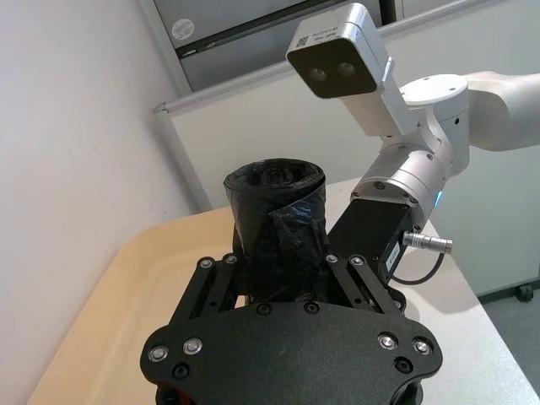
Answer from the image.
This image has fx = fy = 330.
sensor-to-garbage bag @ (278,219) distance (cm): 14.0
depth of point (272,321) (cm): 11.4
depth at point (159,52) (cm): 96.5
